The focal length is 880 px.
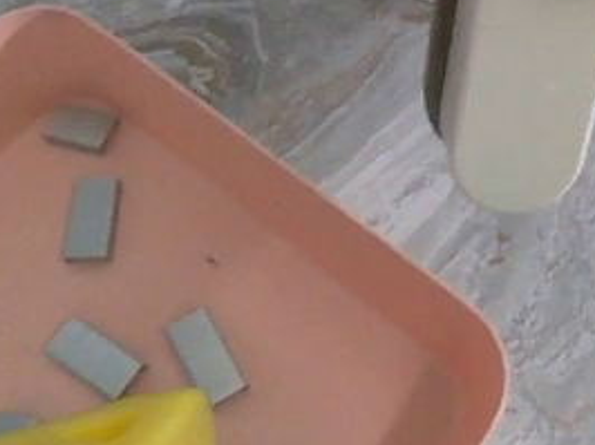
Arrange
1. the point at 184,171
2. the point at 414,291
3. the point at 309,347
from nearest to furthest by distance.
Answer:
the point at 414,291 < the point at 309,347 < the point at 184,171

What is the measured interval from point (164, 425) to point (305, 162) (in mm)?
205

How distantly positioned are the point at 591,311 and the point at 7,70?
190mm

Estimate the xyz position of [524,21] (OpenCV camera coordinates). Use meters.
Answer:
(0.032, -0.028, 0.119)

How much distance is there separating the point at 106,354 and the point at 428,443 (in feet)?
0.306

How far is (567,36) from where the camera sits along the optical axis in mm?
120

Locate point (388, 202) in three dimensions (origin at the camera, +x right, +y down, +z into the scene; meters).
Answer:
(0.029, -0.006, 0.280)

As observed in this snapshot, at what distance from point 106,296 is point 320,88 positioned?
0.093 m

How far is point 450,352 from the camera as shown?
9.77 inches

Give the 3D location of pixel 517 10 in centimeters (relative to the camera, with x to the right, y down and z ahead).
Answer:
(3.1, -3.0, 11.8)

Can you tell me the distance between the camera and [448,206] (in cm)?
27.7

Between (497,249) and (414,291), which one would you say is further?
(497,249)

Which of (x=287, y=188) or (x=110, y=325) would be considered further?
(x=110, y=325)

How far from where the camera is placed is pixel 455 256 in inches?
10.66

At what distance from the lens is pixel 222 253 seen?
0.277 meters

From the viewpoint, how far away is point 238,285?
0.273 m

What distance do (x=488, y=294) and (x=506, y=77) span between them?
0.151m

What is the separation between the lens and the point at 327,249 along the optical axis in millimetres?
258

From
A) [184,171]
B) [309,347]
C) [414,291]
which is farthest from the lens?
[184,171]

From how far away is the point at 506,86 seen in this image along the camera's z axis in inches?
4.92

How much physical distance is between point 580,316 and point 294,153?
4.09 inches

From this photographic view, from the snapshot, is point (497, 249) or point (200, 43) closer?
point (497, 249)

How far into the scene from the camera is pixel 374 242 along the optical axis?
0.758 feet
